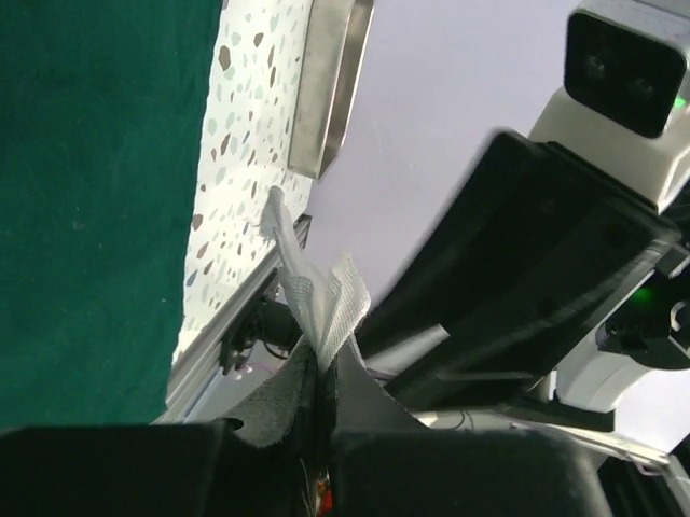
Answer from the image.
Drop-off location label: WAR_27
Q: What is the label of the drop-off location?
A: It is WAR_27.
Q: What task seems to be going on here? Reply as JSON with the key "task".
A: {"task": "picking up or moving a piece of white gauze-like cloth with a robot gripper"}
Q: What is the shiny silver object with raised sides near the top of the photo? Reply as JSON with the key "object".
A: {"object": "metal tray"}
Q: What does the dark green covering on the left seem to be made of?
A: It seems to be made of fabric.
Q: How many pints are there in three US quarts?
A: There are six pints in three US quarts.
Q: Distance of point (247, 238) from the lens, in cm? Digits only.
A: 49.8
